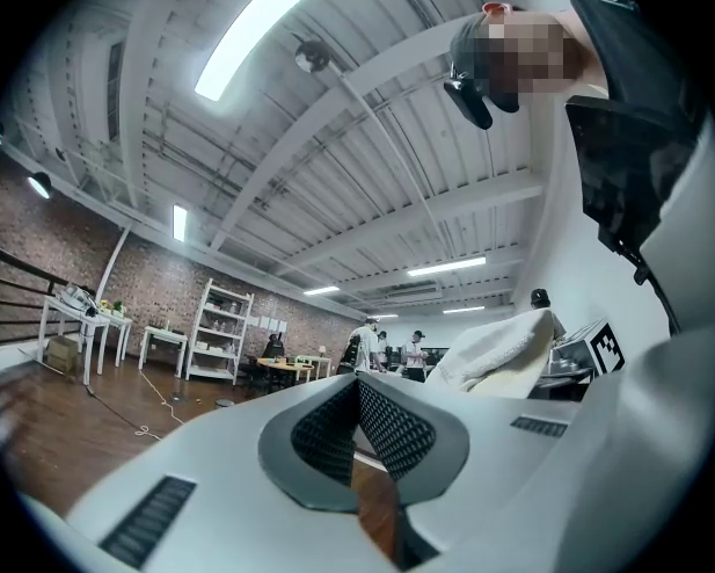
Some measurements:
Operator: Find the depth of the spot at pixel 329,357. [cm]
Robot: I'd say 595.6 centimeters.
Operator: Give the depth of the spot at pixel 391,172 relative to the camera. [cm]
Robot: That's 179.4 centimeters.
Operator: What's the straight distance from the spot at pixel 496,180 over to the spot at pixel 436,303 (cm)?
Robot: Approximately 453.3 centimeters.
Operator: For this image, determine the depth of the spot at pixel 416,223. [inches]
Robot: That's 86.1 inches.
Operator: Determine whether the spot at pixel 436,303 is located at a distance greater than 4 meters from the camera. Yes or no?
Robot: Yes.
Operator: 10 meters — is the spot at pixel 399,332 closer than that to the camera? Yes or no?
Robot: Yes.
